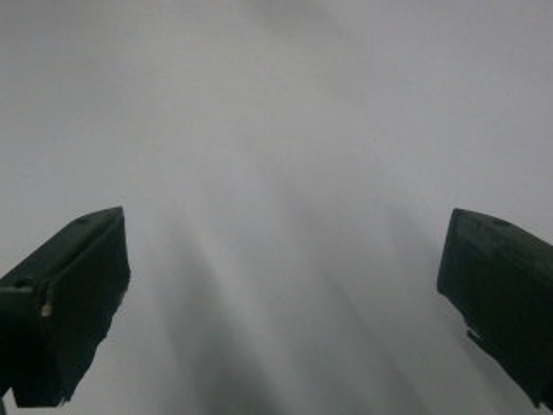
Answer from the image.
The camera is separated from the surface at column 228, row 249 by 0.142 meters.
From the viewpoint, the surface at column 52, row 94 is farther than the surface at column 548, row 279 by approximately 0.121 meters.
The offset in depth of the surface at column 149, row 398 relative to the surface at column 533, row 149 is -0.052 meters.
